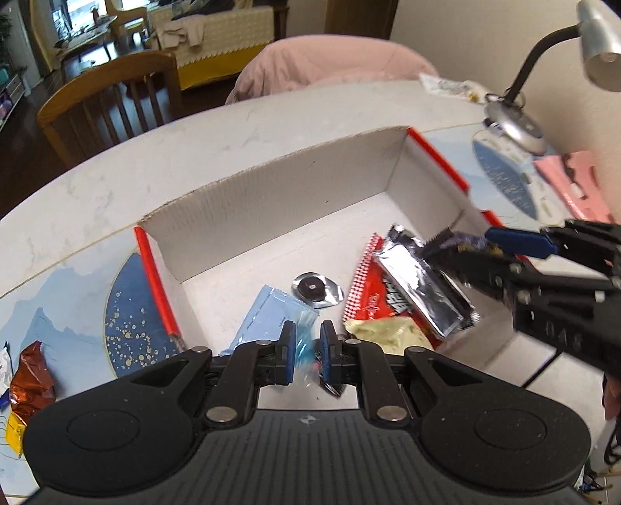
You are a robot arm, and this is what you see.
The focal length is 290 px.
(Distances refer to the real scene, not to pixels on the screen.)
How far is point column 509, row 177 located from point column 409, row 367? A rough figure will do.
0.50 m
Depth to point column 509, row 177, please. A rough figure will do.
0.42 m
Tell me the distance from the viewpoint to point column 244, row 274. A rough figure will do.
0.30 m
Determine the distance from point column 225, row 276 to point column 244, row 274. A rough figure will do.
0.02 m
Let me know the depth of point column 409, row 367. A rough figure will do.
0.09 m
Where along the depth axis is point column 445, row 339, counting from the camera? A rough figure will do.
0.23 m
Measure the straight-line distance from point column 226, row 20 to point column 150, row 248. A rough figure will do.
1.74 m
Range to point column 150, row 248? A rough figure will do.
0.19 m
